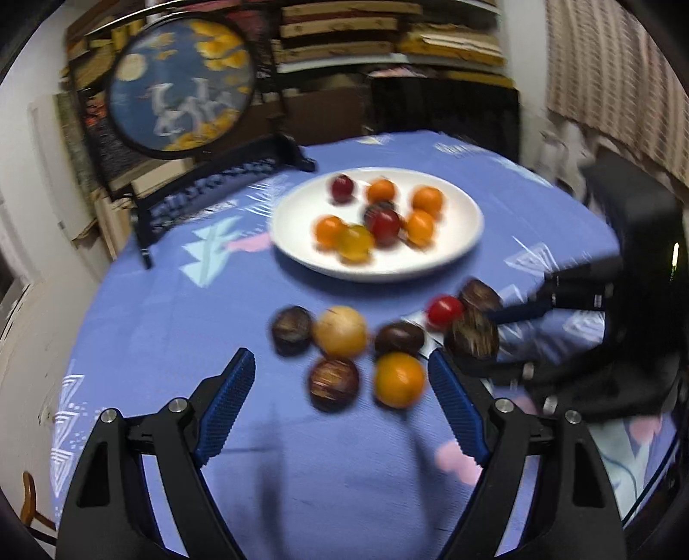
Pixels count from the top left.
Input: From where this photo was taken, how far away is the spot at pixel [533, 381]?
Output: ~0.105 m
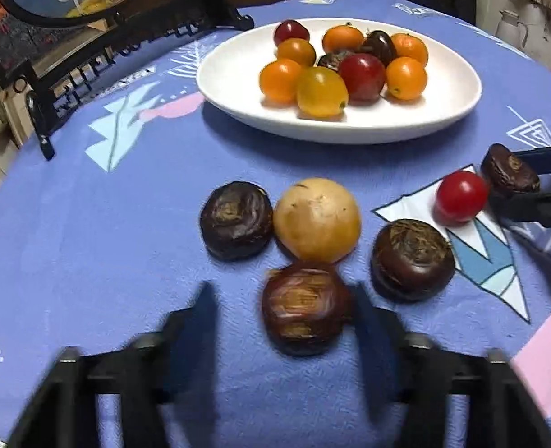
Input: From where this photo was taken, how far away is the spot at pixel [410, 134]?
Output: ~0.143 m
